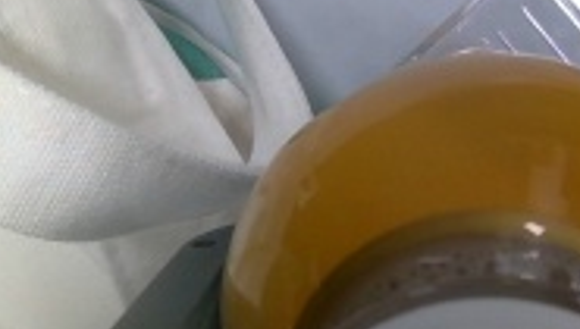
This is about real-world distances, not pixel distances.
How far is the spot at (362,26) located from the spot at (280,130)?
roughly 5.4cm

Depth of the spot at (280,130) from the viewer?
roughly 18.7cm

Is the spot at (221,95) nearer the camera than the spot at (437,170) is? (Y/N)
N

